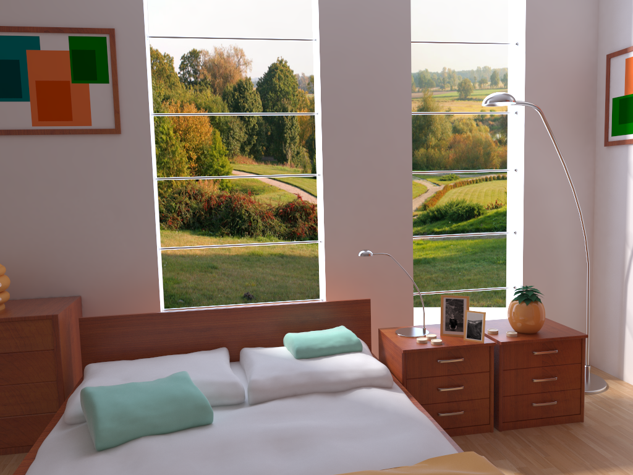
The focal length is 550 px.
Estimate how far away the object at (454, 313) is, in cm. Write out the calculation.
Opposite edges: (454, 295), (454, 336)
Physical span ≈ 19.4 cm
Span in pixels = 336 − 295 = 41 px
Distance = focal length × physical span ÷ span in pixels = 550 × 19.4 ÷ 41 = 260.2 cm
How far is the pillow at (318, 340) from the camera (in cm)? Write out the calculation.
Opposite edges: (286, 348), (359, 338)
Physical span ≈ 34.6 cm
Span in pixels = √((359 − 286)² + (348 − 338)²) = 74 px
Distance = focal length × physical span ÷ span in pixels = 550 × 34.6 ÷ 74 = 257.2 cm
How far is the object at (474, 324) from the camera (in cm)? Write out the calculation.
Opposite edges: (476, 311), (473, 341)
Physical span ≈ 13.7 cm
Span in pixels = √((476 − 473)² + (341 − 311)²) = 30 px
Distance = focal length × physical span ÷ span in pixels = 550 × 13.7 ÷ 30 = 251.2 cm
